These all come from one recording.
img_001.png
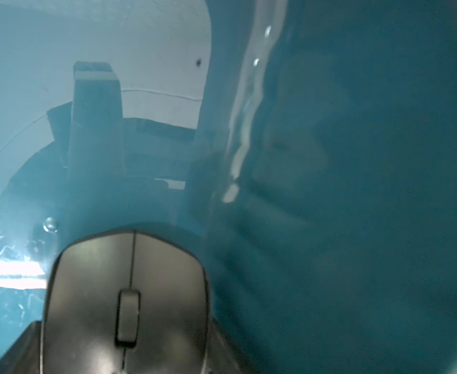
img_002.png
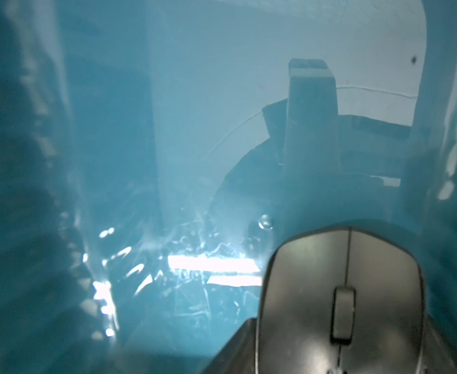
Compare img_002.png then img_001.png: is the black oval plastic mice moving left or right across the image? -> left
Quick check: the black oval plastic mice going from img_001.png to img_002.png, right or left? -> right
